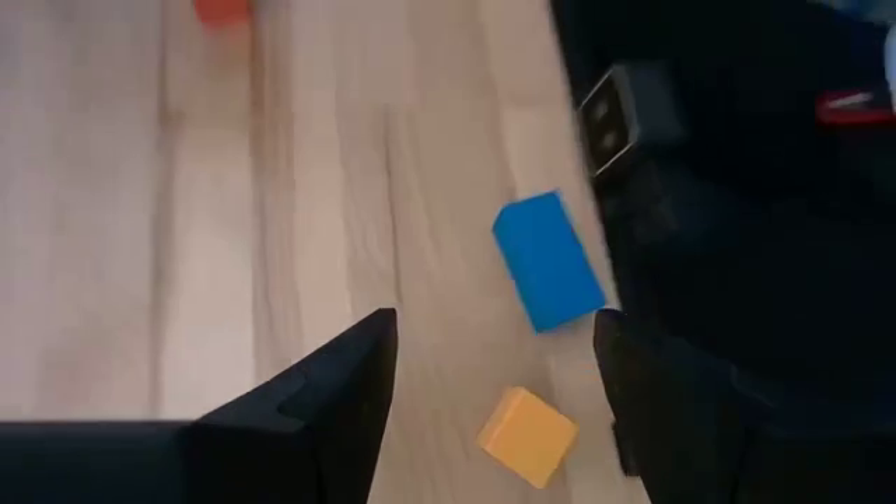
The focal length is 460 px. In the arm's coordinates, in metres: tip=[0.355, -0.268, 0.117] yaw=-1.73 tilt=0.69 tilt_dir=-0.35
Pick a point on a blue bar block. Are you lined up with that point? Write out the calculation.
Blue bar block: at (562, 294)
Spot straight below the gripper: (437, 374)
Error right in the picture ≈ 0.054 m
Error up in the picture ≈ 0.034 m
Picture right, in the arm's axes = (cos(yaw), sin(yaw)) = (cos(-1.73), sin(-1.73)) = (-0.159, -0.987)
Picture up, in the arm's axes = (-sin(yaw), cos(yaw)) = (0.987, -0.159)
Move = error right × picture right + error up × picture up = 0.054 × (-0.159, -0.987) + 0.034 × (0.987, -0.159) = (0.025, -0.059) m
New position = tip + move = (0.355, -0.268) + (0.025, -0.059) = (0.380, -0.327) m
Length of the move = √(0.025² + (-0.059)²) = 0.064 m
Lined up (within 0.02 m)? 0.064 ≥ 0.02, so no
